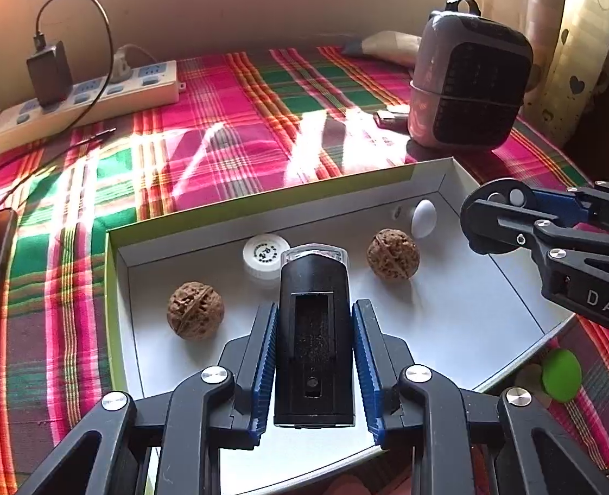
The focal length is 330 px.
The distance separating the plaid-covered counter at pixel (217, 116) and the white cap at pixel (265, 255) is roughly 191 millimetres.
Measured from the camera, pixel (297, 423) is 94 millimetres away.
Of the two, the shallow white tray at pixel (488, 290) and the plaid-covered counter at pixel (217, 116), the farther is the plaid-covered counter.
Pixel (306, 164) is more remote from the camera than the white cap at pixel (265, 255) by 82 millimetres.
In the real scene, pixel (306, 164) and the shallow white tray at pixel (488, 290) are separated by 167 millimetres, point to point.
